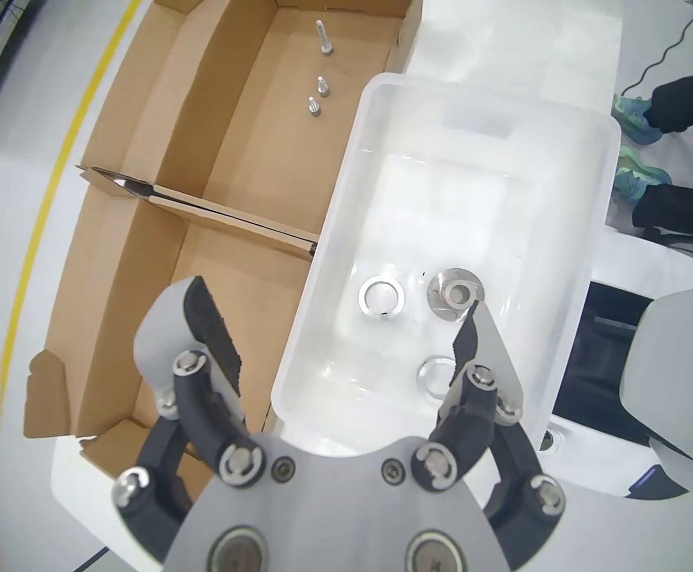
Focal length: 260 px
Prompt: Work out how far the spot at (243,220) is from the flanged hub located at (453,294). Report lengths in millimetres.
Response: approx 224 mm

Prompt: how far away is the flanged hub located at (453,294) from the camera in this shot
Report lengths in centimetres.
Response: 25.9 cm, roughly.

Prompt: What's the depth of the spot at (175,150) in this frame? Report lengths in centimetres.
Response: 29.5 cm or so.

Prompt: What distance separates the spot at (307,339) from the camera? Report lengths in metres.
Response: 0.243 m or so.

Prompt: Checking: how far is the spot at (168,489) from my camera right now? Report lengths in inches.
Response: It's 2.6 in away.

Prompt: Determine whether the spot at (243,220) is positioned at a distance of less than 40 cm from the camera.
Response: yes

